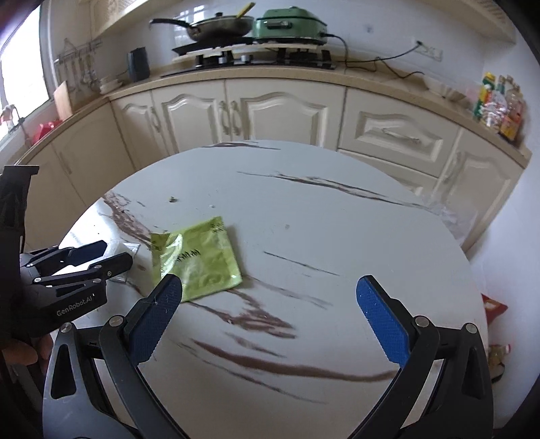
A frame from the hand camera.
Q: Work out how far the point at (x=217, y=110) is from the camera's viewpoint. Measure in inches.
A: I'd say 27.8 in.
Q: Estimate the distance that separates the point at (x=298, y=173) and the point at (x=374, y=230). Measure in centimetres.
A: Roughly 12.5 cm.
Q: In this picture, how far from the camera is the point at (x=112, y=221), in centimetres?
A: Depth: 22.8 cm.
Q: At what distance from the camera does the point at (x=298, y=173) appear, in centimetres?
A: Depth: 27.7 cm.
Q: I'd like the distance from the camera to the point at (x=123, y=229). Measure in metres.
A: About 0.218 m from the camera.
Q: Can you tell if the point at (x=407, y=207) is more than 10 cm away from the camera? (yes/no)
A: Yes
